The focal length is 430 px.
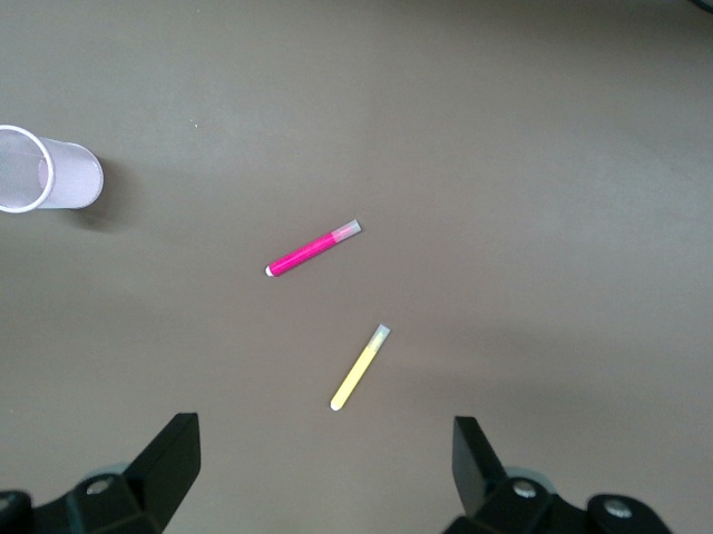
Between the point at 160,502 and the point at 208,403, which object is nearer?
the point at 160,502

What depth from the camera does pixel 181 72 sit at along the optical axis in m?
0.532

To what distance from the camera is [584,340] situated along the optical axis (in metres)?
0.573

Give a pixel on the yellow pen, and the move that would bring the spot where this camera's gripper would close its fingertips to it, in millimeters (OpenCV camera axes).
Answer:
(359, 369), offset (11, 75, 410)

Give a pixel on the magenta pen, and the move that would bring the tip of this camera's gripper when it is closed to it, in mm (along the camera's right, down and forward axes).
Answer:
(314, 250), offset (-46, -83, 388)

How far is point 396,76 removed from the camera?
20.96 inches

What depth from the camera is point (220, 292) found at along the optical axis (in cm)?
56.5

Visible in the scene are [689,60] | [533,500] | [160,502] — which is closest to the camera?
[533,500]

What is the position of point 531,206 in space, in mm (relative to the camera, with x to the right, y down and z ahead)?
(221, -80, 551)

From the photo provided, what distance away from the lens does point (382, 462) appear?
1.948ft

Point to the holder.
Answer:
(45, 168)

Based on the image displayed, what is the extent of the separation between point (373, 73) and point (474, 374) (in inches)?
16.14

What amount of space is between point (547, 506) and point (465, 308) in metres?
0.479

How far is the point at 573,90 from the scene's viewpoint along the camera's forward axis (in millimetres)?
533

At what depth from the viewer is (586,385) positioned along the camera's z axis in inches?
22.84

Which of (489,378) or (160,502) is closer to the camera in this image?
(160,502)

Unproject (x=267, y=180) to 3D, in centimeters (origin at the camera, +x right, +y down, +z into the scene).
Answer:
(-11.6, -11.2, 54.8)

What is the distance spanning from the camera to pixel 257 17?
52.4cm

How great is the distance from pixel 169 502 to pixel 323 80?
50.7 centimetres

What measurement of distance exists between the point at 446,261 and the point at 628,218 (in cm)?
24.2
